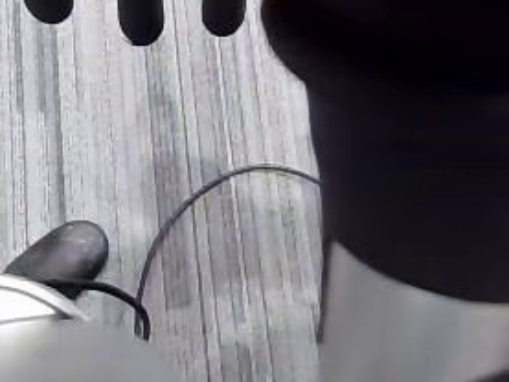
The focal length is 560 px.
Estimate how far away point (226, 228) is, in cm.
64.8
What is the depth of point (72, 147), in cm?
62.6
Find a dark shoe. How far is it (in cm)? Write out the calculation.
Pixel: (74, 250)
Edge pixels: (24, 250), (107, 250)
Size in the image = 107 − 24 = 83 px
Real size ≈ 8.5 cm
Depth = focal length × real size / size in the image = 560 × 8.5 / 83 = 57.3 cm
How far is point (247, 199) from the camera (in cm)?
66.2
